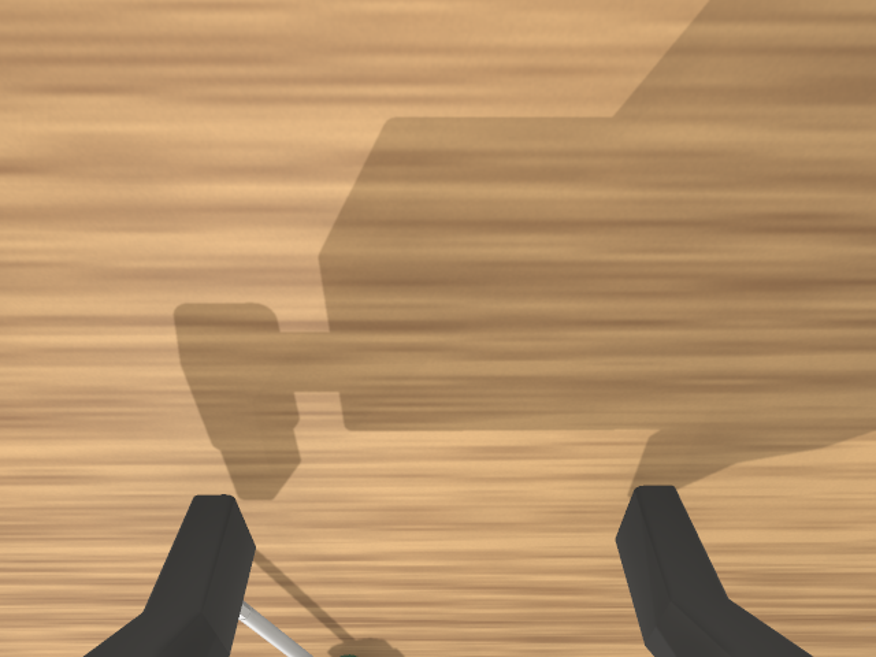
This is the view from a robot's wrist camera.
For alignment with point (843,114), the direction of travel is right.
The distance separating point (145,36) from the fingertips is 10.6 cm.
From where the picture was taken, point (357,567) is about 16.1 cm away.
The fingertips would draw even with point (843,114) after a forward move of 1.1 cm.
With the gripper as reference, point (357,567) sits to the left.
